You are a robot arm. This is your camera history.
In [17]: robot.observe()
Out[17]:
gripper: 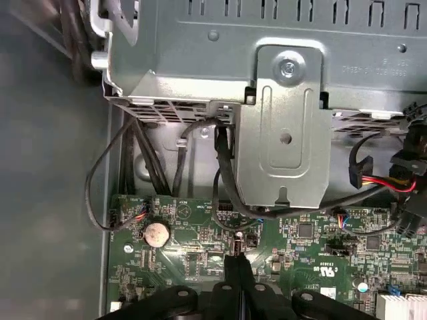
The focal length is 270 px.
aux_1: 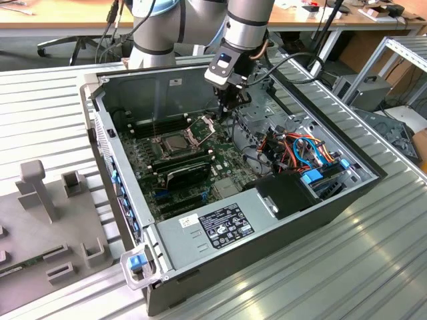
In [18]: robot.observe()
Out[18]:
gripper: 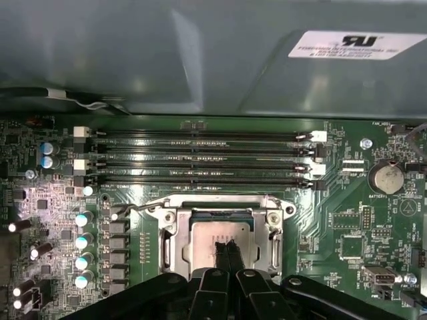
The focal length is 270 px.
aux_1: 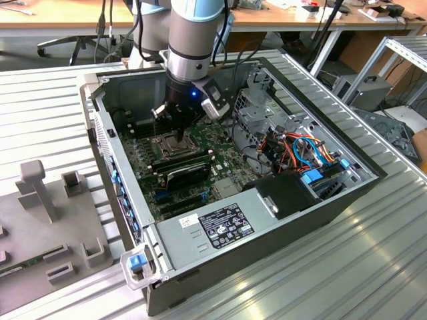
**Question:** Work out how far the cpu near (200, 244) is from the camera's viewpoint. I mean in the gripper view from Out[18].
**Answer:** 175 mm

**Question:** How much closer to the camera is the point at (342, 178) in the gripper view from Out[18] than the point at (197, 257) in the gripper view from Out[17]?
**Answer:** 37 mm

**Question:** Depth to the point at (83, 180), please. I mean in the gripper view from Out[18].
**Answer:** 162 mm

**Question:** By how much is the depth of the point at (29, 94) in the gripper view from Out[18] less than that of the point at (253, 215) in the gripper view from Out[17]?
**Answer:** 43 mm

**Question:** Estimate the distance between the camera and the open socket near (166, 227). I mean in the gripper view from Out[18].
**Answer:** 179 mm

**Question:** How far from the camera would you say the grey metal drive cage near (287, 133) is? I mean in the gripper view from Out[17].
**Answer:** 136 mm

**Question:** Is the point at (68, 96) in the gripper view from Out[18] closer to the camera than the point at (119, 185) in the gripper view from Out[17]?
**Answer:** yes

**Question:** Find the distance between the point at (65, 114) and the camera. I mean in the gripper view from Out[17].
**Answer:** 147 mm

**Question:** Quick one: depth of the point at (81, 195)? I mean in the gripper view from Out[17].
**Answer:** 169 mm

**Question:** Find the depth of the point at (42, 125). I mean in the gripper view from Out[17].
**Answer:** 129 mm

